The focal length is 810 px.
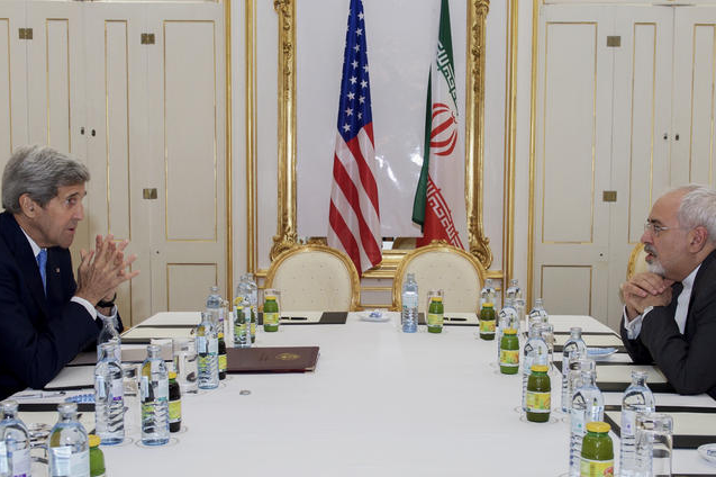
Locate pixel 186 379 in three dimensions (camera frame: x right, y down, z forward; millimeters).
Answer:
(-498, 408, 2334)

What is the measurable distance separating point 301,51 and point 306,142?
2.10 feet

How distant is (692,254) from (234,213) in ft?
12.2

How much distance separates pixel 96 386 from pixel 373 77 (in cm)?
417

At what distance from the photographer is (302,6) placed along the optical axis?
5668 mm

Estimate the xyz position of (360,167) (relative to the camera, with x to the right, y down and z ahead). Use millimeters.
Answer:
(16, -492, 5551)

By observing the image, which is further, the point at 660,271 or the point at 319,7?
the point at 319,7

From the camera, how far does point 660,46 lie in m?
5.62

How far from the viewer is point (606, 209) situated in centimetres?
569

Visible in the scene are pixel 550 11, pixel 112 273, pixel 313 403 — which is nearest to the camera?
pixel 313 403

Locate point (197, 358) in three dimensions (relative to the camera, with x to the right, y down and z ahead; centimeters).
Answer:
(-47, 35, 234)

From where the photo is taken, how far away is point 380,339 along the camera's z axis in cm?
312

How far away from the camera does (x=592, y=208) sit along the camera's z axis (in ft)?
18.7

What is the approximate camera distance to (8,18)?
5661 mm

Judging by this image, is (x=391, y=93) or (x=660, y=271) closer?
(x=660, y=271)

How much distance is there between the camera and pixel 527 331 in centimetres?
313

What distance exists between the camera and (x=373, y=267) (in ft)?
18.3

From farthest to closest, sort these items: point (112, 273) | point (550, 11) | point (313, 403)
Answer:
point (550, 11), point (112, 273), point (313, 403)

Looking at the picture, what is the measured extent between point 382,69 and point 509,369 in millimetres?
3592

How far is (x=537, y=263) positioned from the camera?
572 centimetres

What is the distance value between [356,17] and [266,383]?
367 cm

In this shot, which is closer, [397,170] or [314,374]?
[314,374]

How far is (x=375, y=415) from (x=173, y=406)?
0.51 m
